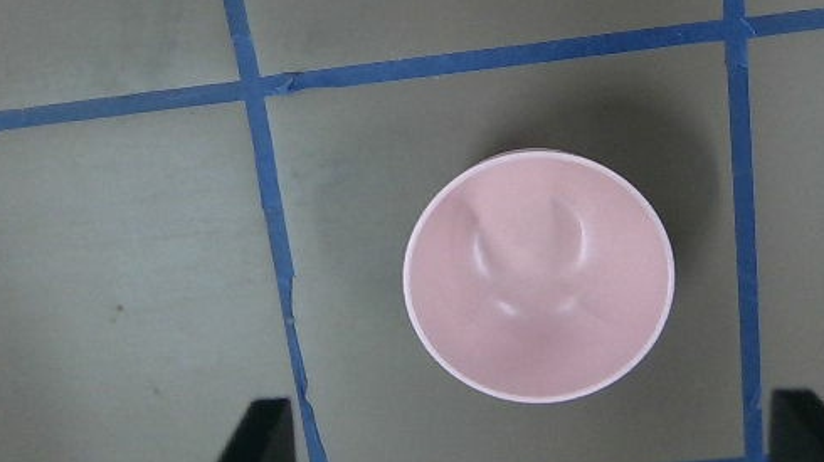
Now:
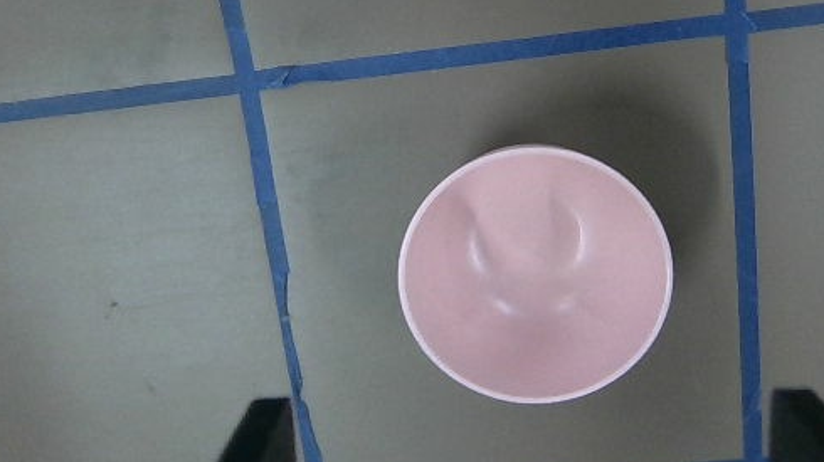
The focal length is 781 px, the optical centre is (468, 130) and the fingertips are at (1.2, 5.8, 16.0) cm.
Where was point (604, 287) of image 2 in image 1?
[606, 289]
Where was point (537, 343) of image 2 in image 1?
[540, 344]
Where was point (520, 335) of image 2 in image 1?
[523, 336]
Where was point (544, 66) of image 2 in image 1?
[545, 71]
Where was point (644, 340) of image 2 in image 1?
[646, 340]
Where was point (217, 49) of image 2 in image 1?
[223, 56]
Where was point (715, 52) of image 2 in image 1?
[714, 57]
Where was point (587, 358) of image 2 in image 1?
[590, 358]
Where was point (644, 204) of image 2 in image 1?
[646, 206]
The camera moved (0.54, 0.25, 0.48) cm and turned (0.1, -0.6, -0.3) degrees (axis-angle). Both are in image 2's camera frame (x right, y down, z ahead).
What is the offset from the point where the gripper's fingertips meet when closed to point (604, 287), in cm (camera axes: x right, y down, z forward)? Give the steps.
In image 1: (606, 289)
Lens distortion: small
Corrected for the turn = (606, 289) rotated by (-0.1, 0.6, 0.3) degrees = (614, 291)
Disparity in x = 614 - 604 = 10 px
Pixels from centre = 614 - 468 = 146 px
Depth = (focal length * move right - pixels from centre * move ahead) / disparity = (781 * 0.54 - 146 * 0.48) / 10 = (421.74 - 70.08) / 10 = 351.66 / 10 = 35.2 cm
Right of the camera = (x - centre x) * depth / focal length = (604 - 468) * 35.2 / 781 = 6.1 cm
Down from the camera = (y - centre y) * depth / focal length = (287 - 130) * 35.2 / 781 = 7.1 cm
Offset = (right, down, depth) - fingertips = (6.1, 7.1, 35.2) - (1.2, 5.8, 16.0) = (4.9, 1.3, 19.2) cm
Between the fingers? no
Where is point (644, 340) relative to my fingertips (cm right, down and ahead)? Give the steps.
In image 1: (646, 340)
Lens distortion: small, but the shift is too small to rely on once the turn is undone
Depth by eye: about 33.5 cm
Right of the camera = (x - centre x) * depth / focal length = (644 - 468) * 33.5 / 781 = 7.5 cm
Down from the camera = (y - centre y) * depth / focal length = (340 - 130) * 33.5 / 781 = 9.0 cm
Offset = (right, down, depth) - fingertips = (7.5, 9.0, 33.5) - (1.2, 5.8, 16.0) = (6.3, 3.2, 17.5) cm
Between the fingers? no
